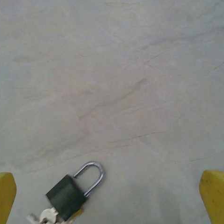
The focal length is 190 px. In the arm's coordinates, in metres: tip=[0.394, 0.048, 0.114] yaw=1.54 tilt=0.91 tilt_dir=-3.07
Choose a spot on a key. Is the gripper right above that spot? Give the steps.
Key: pixel (47, 216)
Going straight down, the gripper lands at: (119, 189)
Offset right in the image ~ -0.071 m
Offset up in the image ~ -0.023 m
Image right, in the arm's axes = (cos(yaw), sin(yaw)) = (cos(1.54), sin(1.54)) = (0.031, 1.000)
Image up, in the arm's axes = (-sin(yaw), cos(yaw)) = (-1.000, 0.031)
Move = offset right * image right + offset up * image up = -0.071 * (0.031, 1.000) + (-0.023) * (-1.000, 0.031) = (0.021, -0.072) m
New position = tip + move = (0.394, 0.048) + (0.021, -0.072) = (0.415, -0.024) m
Length of the move = sqrt(0.021**2 + (-0.072)**2) = 0.075 m
Lined up (within 0.02 m)? 0.075 >= 0.02, so no
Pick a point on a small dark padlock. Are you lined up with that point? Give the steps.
Small dark padlock: pixel (65, 197)
Going straight down, the gripper lands at: (119, 189)
Offset right in the image ~ -0.051 m
Offset up in the image ~ -0.007 m
Image right, in the arm's axes = (cos(yaw), sin(yaw)) = (cos(1.54), sin(1.54)) = (0.031, 1.000)
Image up, in the arm's axes = (-sin(yaw), cos(yaw)) = (-1.000, 0.031)
Move = offset right * image right + offset up * image up = -0.051 * (0.031, 1.000) + (-0.007) * (-1.000, 0.031) = (0.005, -0.051) m
New position = tip + move = (0.394, 0.048) + (0.005, -0.051) = (0.399, -0.003) m
Length of the move = sqrt(0.005**2 + (-0.051)**2) = 0.051 m
Lined up (within 0.02 m)? 0.051 >= 0.02, so no
